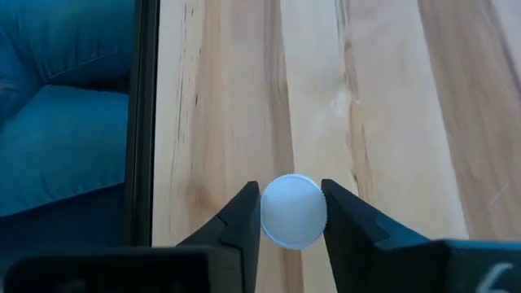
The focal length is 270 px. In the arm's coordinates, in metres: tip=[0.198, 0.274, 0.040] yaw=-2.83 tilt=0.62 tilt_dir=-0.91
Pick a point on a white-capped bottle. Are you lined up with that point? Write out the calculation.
White-capped bottle: at (294, 211)
Where the gripper would land if lowered straight down: (291, 192)
Offset right in the image ≈ 0.003 m
Offset up in the image ≈ -0.007 m
Image right, in the arm's axes = (cos(yaw), sin(yaw)) = (cos(-2.83), sin(-2.83)) = (-0.952, -0.307)
Image up, in the arm's axes = (-sin(yaw), cos(yaw)) = (0.307, -0.952)
Move = offset right × image right + offset up × image up = 0.003 × (-0.952, -0.307) + (-0.007) × (0.307, -0.952) = (-0.005, 0.006) m
Goal = tip + move = (0.198, 0.274) + (-0.005, 0.006) = (0.193, 0.280) m
Distance to move = √((-0.005)² + 0.006²) = 0.008 m
Lined up (within 0.02 m)? 0.008 < 0.02, so yes
